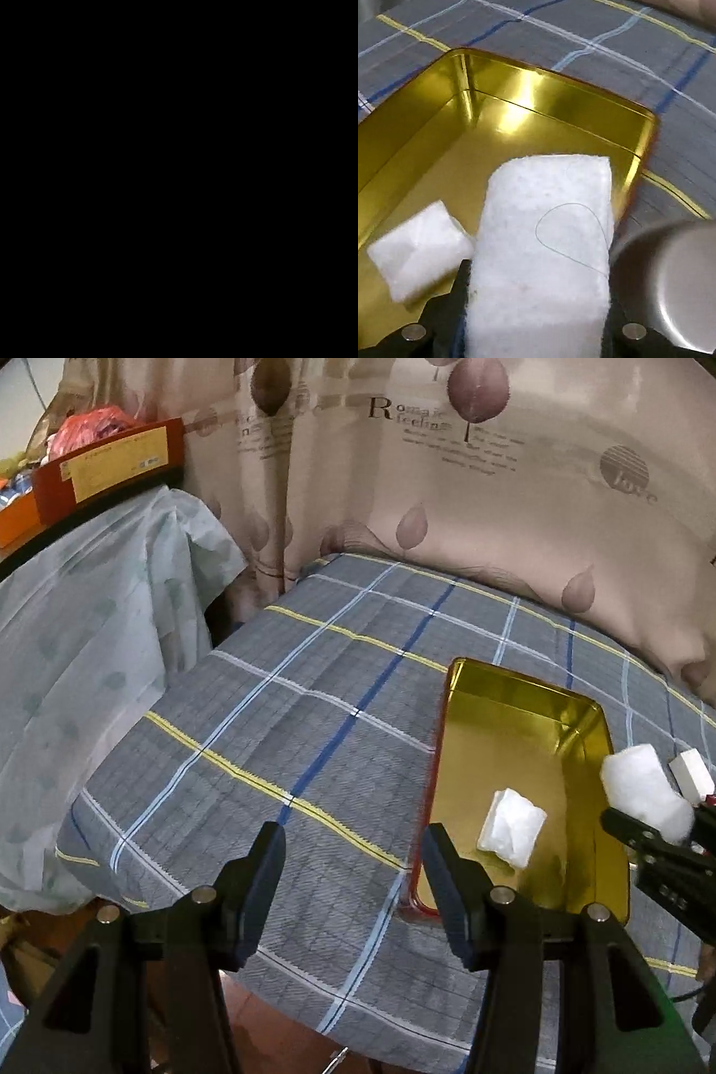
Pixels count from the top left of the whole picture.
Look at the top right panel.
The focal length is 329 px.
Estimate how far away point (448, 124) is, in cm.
26.4
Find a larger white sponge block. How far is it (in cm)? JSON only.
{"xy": [547, 278], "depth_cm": 8.6}
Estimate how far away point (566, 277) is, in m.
0.086
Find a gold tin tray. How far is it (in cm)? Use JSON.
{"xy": [397, 122], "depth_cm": 23.5}
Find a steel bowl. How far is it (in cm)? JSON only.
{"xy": [700, 288], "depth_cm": 14.3}
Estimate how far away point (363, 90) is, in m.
0.301
